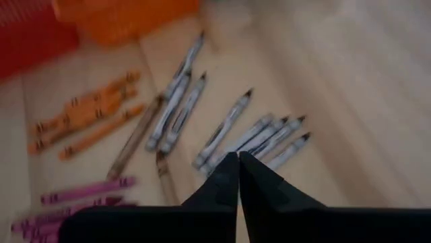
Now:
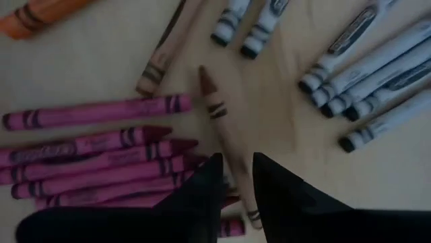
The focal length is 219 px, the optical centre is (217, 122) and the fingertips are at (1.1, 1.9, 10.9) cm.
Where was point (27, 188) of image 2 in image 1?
[38, 241]
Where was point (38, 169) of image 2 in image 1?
[47, 227]
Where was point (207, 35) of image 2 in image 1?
[143, 148]
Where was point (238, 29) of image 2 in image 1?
[159, 142]
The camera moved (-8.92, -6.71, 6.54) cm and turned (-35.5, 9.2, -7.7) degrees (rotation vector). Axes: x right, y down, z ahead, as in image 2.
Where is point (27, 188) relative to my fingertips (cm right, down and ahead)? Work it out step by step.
In image 1: (38, 241)
Lens distortion: small
With the camera's turn undone = (38, 241) rotated by (35.5, -9.2, 7.7) degrees = (-13, 73)
Parallax in y = 73 − 188 = -115 px
Pixels from centre = 73 − 122 = -49 px
Depth = (focal length × move down − pixels from centre × move ahead) ÷ parallax = (219 × (-6.71) − (-49) × 6.54) ÷ (-115) = (-1469.49 − (-320.46)) ÷ (-115) = -1149.03 ÷ (-115) = 10.0 cm
Right of the camera ≈ -8.8 cm
Down from the camera ≈ 3.1 cm
Offset = (right, down, depth) − fingertips = (-8.8, 3.1, 10.0) − (1.1, 1.9, 10.9) = (-9.9, 1.2, -0.9) cm
Between the fingers? no
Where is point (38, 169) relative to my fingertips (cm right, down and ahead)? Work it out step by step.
In image 1: (47, 227)
Lens distortion: small
With the camera's turn undone = (47, 227) rotated by (35.5, -9.2, 7.7) degrees = (-8, 61)
Parallax in y = 61 − 169 = -108 px
Pixels from centre = 61 − 122 = -61 px
Depth = (focal length × move down − pixels from centre × move ahead) ÷ parallax = (219 × (-6.71) − (-61) × 6.54) ÷ (-108) = (-1469.49 − (-398.94)) ÷ (-108) = -1070.55 ÷ (-108) = 9.9 cm
Right of the camera = (x − centre x) × depth ÷ focal length = (38 − 217) × 9.9 ÷ 219 = -8.1 cm
Down from the camera = (y − centre y) × depth ÷ focal length = (169 − 122) × 9.9 ÷ 219 = 2.1 cm
Offset = (right, down, depth) − fingertips = (-8.1, 2.1, 9.9) − (1.1, 1.9, 10.9) = (-9.2, 0.2, -1.0) cm
Between the fingers? no
